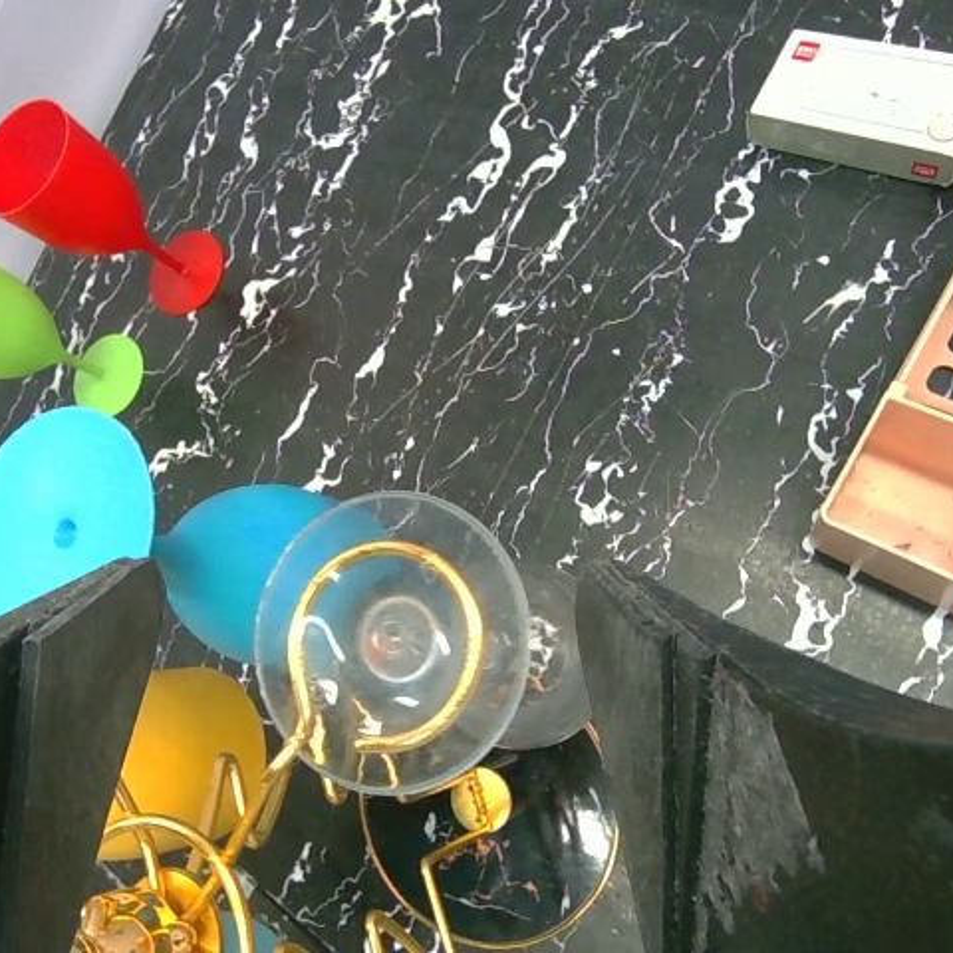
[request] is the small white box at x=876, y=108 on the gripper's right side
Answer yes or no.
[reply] Yes.
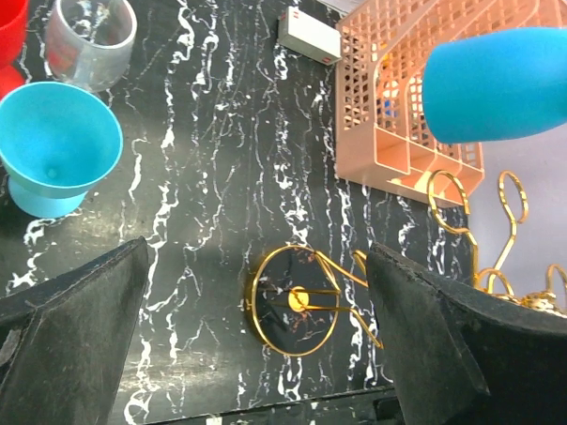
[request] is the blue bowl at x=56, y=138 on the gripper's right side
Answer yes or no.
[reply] No.
